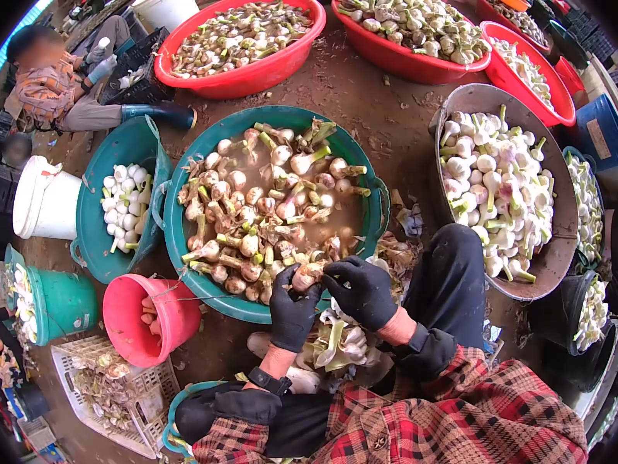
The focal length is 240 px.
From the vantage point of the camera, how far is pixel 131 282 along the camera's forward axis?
563 mm

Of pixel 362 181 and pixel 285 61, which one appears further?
pixel 285 61

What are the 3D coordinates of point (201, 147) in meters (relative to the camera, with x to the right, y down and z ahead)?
(-0.304, -0.243, 0.598)

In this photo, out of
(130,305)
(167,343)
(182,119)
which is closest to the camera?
(167,343)

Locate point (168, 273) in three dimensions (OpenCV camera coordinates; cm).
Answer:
(-52.6, 15.0, 76.8)

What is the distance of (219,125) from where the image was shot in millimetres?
582

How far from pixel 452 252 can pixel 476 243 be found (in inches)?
2.38

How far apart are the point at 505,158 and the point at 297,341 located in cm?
67.2

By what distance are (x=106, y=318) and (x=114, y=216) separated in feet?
1.326

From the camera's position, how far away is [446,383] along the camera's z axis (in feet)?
0.813

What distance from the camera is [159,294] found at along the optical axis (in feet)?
1.551

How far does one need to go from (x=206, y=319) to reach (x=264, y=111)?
2.105 ft

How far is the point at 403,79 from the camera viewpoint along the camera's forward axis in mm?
737

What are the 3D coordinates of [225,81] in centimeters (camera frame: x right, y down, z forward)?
(-26.6, -48.8, 61.9)

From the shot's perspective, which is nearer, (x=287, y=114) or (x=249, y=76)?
(x=287, y=114)

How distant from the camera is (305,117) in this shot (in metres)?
0.563

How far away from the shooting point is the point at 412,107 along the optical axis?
2.425ft

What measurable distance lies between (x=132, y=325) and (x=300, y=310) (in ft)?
1.974

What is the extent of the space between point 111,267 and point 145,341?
30.1 centimetres

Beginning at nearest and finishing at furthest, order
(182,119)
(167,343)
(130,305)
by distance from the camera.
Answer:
(167,343) → (130,305) → (182,119)

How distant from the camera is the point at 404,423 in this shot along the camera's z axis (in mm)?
175

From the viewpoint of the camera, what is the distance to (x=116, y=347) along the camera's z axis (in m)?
0.445

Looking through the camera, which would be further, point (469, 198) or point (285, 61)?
point (285, 61)
